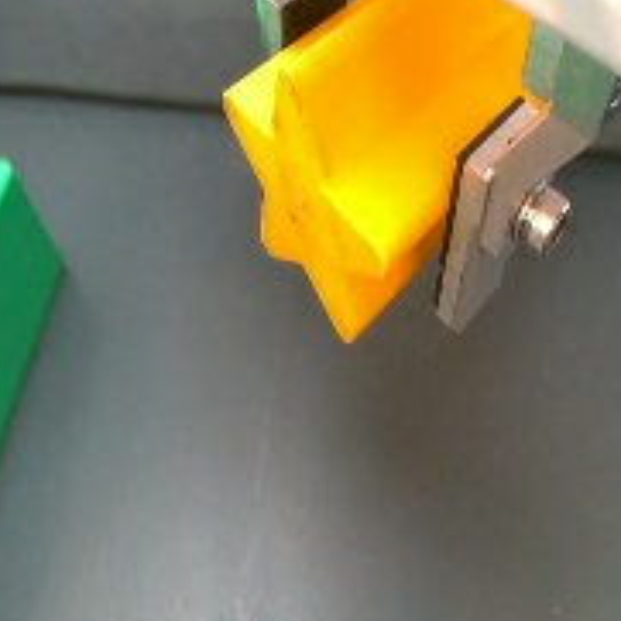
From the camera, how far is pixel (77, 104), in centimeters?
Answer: 31.9 cm
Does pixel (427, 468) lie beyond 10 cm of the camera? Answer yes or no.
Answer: Yes
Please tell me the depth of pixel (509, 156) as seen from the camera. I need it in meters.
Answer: 0.103 m
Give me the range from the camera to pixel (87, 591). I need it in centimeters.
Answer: 20.1 cm
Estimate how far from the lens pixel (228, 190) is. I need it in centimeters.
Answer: 28.3 cm
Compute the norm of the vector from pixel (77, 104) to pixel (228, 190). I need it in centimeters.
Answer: 10.8 cm
